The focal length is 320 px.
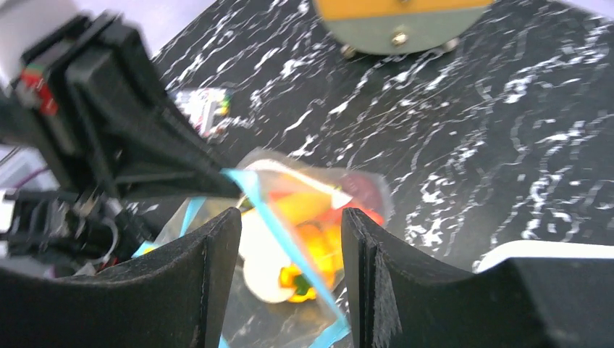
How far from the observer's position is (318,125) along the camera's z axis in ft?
1.59

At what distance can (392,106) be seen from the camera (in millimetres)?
473

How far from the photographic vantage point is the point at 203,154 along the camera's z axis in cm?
20.6

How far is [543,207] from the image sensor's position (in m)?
0.38

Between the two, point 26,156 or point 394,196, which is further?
point 26,156

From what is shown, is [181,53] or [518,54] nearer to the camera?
[518,54]

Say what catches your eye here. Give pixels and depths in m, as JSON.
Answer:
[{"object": "zipper", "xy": [279, 225], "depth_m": 0.206}, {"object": "small crinkled packet", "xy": [204, 109], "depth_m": 0.527}]

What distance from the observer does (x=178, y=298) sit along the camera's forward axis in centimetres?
7.2

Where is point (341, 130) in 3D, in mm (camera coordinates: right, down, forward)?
(51, -70, 475)

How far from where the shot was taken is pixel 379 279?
0.257 feet

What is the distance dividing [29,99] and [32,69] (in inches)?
0.53

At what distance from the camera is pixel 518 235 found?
37.5 centimetres

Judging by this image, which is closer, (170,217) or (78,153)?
(78,153)

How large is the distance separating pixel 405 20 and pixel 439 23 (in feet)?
0.15

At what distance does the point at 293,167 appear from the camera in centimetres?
46.7

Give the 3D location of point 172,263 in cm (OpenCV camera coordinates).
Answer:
(-3.4, 2.2, 7.8)

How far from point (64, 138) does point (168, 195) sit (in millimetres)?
72

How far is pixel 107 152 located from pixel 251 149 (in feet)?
1.05
